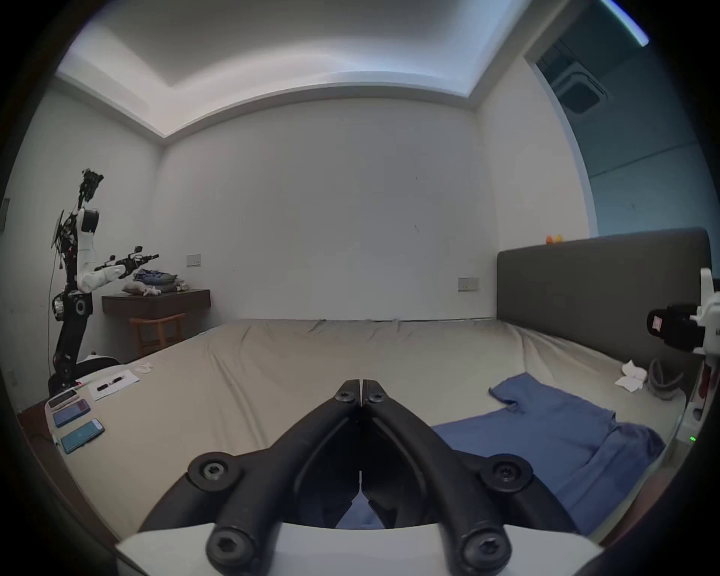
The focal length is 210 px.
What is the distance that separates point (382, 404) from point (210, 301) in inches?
73.28

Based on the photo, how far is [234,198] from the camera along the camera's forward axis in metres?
1.408

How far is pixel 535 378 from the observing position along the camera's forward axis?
0.504 metres

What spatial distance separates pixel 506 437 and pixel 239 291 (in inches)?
67.53

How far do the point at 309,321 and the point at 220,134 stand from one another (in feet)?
6.284

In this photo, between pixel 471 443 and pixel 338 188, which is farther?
pixel 338 188

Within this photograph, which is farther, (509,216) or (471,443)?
(509,216)

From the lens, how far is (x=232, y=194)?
140.5cm

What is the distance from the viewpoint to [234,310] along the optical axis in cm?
147.8

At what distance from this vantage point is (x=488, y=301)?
57.16 inches

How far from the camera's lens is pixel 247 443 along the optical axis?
322 mm

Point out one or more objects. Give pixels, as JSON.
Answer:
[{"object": "desk", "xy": [156, 305]}, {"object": "shirt", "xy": [545, 437]}]

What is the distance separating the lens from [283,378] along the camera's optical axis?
2.081 ft

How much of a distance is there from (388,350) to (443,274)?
806 mm

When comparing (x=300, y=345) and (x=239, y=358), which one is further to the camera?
(x=300, y=345)

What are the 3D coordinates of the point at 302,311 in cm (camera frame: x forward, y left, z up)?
(147.1, 40.7, -15.7)

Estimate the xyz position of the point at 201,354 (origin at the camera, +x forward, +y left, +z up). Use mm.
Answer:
(750, 706, -290)

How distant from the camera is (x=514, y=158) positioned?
105.3 cm
